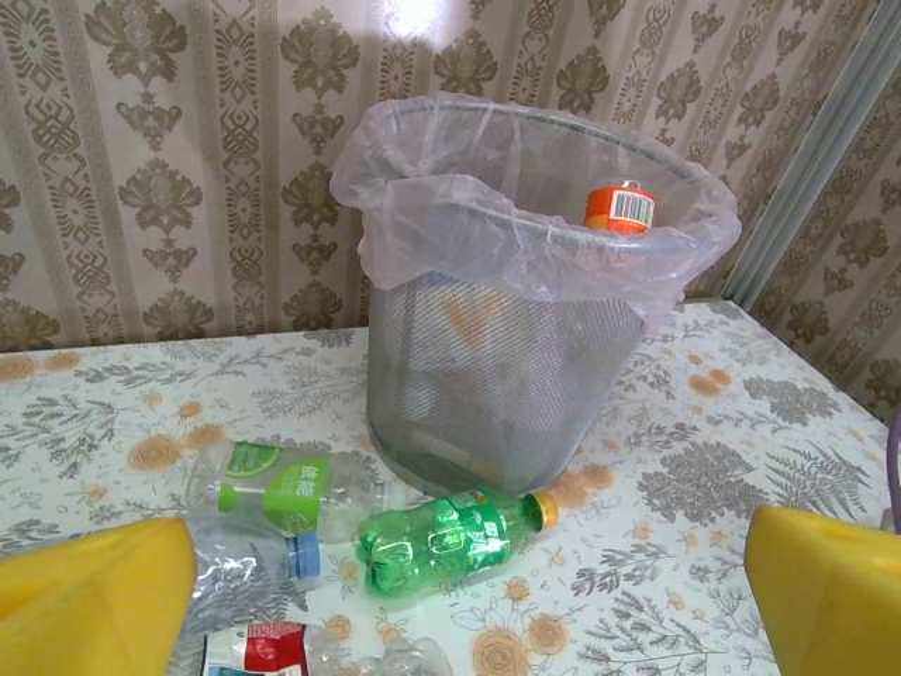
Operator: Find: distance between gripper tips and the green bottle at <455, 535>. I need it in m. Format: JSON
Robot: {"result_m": 0.320}
